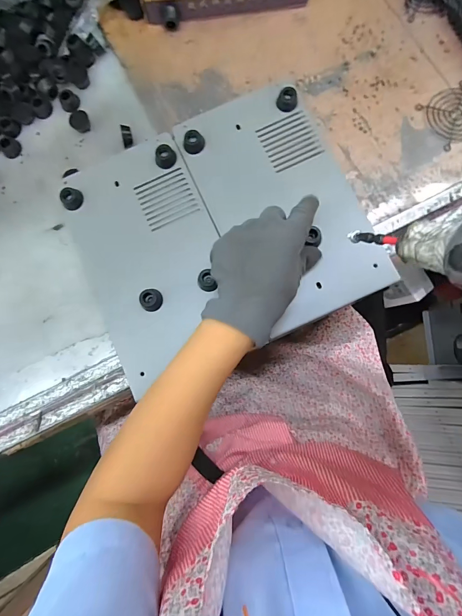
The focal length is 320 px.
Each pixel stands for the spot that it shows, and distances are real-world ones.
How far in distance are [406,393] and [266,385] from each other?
29.7cm

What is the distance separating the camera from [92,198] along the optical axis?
0.379m

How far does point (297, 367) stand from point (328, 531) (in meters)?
0.319

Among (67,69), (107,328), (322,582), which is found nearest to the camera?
(322,582)

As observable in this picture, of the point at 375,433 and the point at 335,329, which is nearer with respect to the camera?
the point at 375,433

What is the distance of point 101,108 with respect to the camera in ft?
1.353

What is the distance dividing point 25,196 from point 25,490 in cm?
126.6

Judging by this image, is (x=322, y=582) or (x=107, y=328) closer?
(x=322, y=582)

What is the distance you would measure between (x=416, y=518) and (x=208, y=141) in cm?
40.6

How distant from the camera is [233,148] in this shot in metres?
0.377

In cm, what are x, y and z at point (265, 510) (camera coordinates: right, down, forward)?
(2.8, 16.2, 25.1)

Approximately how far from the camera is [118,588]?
19.4cm

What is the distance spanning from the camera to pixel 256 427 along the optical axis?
38.6 cm

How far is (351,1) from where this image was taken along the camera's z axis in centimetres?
41.4

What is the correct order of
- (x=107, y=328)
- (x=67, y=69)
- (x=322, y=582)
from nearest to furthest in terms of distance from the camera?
1. (x=322, y=582)
2. (x=107, y=328)
3. (x=67, y=69)

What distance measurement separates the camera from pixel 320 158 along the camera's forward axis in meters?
0.366

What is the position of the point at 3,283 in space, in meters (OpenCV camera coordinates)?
(-0.274, -0.029, 0.385)

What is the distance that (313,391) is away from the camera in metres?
0.467

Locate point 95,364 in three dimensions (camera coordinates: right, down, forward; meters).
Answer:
(-0.157, 0.066, 0.366)

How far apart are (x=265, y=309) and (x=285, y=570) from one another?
0.179 metres

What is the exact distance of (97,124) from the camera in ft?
1.343

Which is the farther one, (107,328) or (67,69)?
(67,69)

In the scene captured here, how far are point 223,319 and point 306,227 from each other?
0.112 meters
